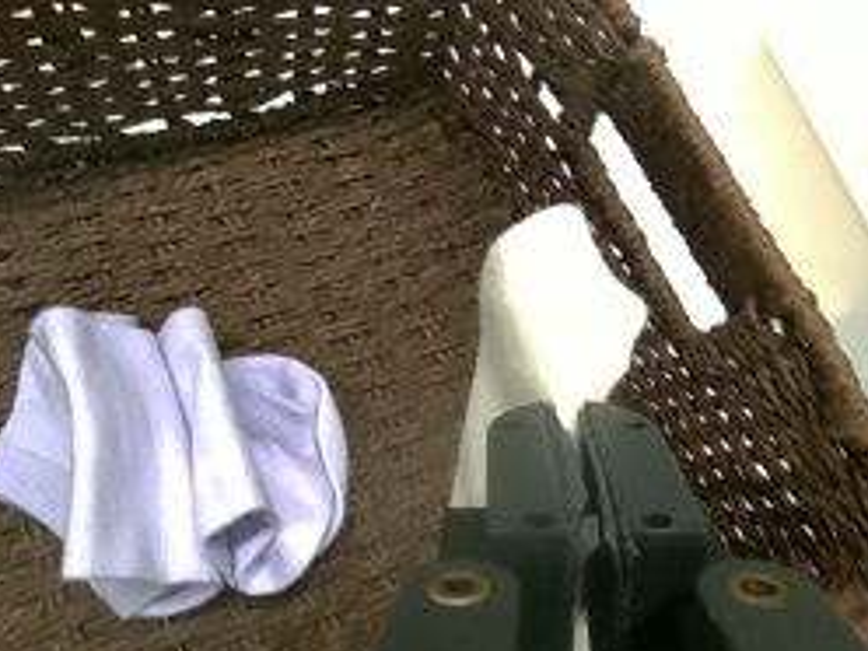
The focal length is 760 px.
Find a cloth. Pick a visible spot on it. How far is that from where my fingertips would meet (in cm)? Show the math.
Where the fingertips would meet: pixel (559, 470), depth ~ 11.4 cm
Cloth: pixel (169, 453), depth ~ 22.9 cm
Ahead = object depth - fingertip depth = 22.9 - 11.4 = 11.5 cm
Right of the fingertips ~ -10.8 cm
Down from the fingertips ~ 0.3 cm
Straight-line distance = sqrt(ahead**2 + right**2 + down**2) = sqrt(11.5**2 + (-10.8)**2 + 0.3**2) = 15.8 cm
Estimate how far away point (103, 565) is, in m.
0.200
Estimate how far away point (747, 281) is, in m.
0.214
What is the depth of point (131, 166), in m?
0.285
